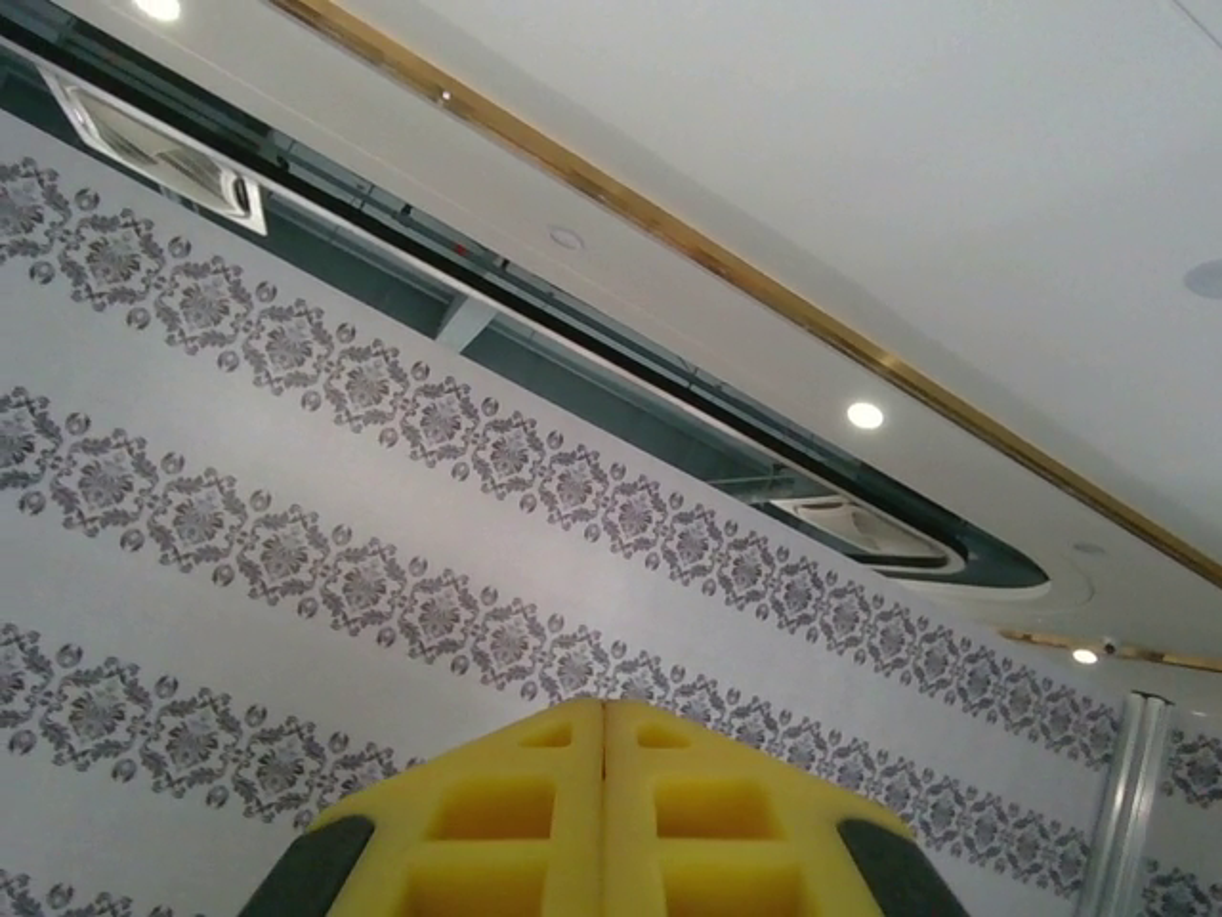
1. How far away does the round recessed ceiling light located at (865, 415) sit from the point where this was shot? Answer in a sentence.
The camera is 291.9cm from the round recessed ceiling light located at (865, 415).
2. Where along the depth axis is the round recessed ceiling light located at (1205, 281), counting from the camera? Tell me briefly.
Roughly 165.0cm.
